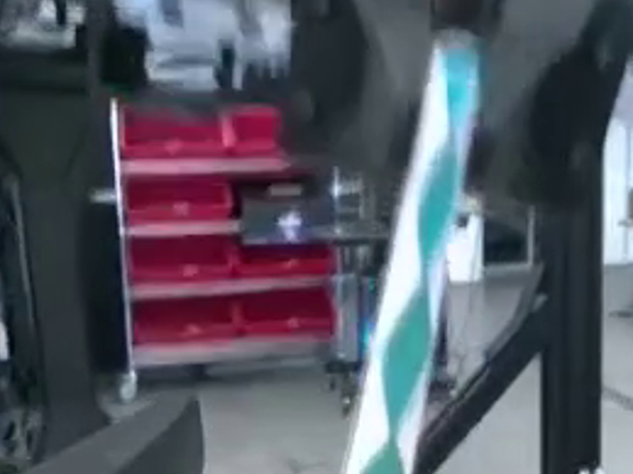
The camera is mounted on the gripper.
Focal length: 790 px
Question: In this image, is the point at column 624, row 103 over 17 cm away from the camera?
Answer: Yep

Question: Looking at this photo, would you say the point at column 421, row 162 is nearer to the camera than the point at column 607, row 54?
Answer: Yep

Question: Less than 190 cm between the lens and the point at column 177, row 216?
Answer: Nope

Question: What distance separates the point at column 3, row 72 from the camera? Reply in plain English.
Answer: The camera is 47.6 cm from the point at column 3, row 72.

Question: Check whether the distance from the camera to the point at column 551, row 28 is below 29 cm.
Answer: Yep

